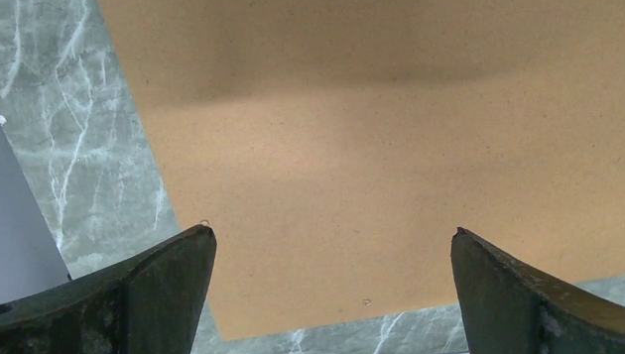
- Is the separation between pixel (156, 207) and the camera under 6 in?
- No
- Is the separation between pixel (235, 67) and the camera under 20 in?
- Yes
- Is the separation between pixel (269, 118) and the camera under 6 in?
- No
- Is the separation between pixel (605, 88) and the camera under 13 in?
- Yes
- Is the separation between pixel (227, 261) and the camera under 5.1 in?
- No
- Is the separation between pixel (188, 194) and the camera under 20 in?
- Yes
